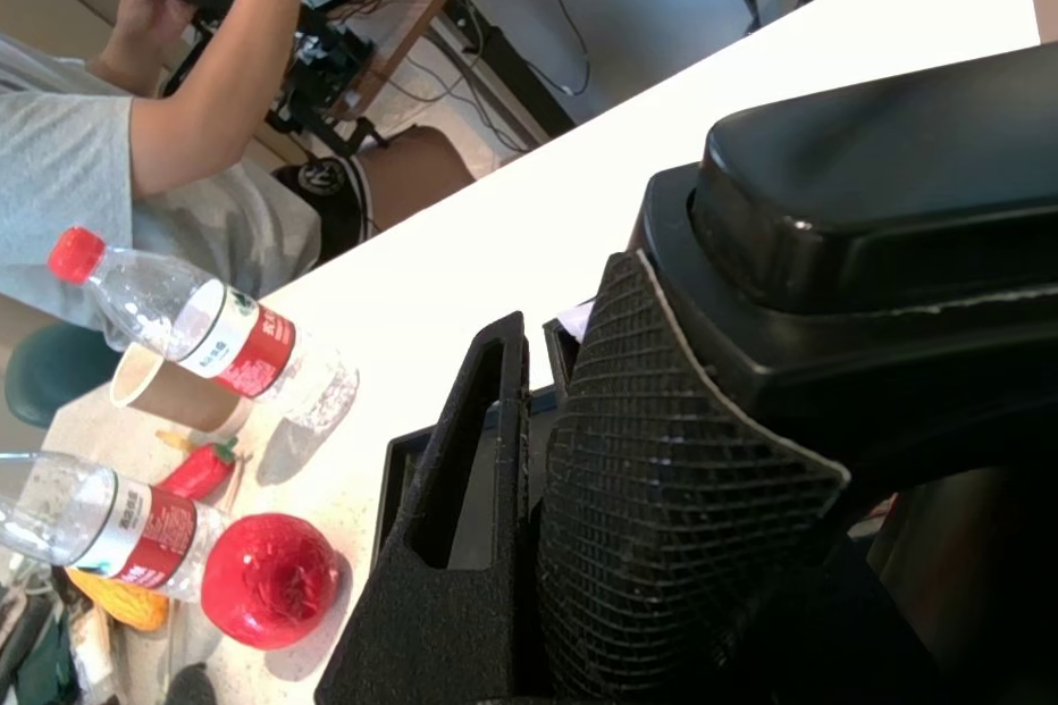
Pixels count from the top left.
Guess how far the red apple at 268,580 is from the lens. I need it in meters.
0.422 meters
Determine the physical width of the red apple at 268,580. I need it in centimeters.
7.9 centimeters
